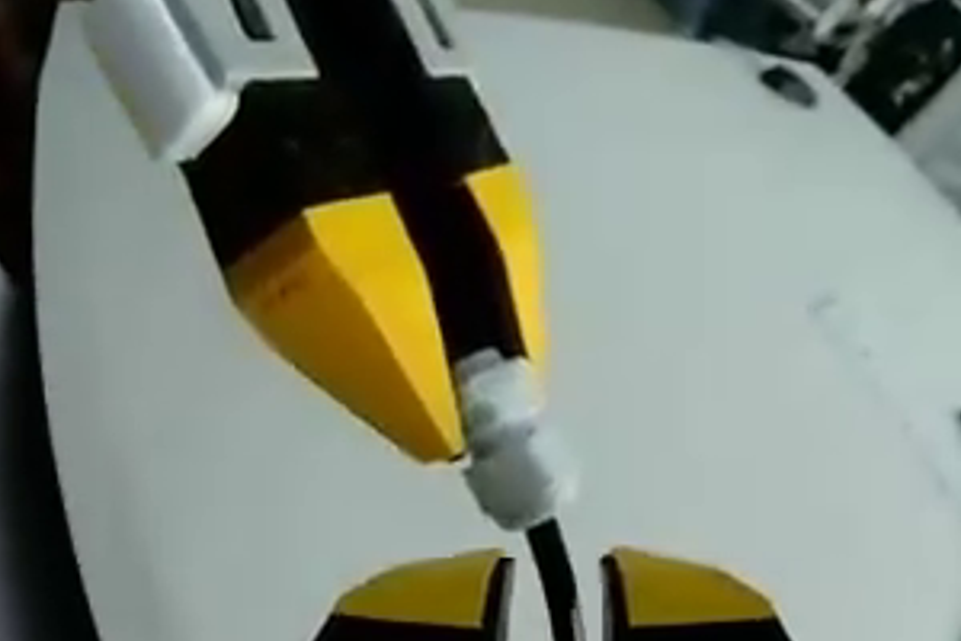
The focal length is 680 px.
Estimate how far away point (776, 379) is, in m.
0.479
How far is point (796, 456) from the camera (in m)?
0.428
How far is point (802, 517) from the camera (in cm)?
38.9
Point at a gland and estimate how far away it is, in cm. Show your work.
Location: (517, 443)
Opposite edges: (469, 355), (542, 523)
Size in pixels = √((542 - 469)² + (523 - 355)²) = 183 px
Physical size ≈ 3.2 cm
Distance = focal length · physical size / size in pixels = 680 · 3.2 / 183 = 11.9 cm
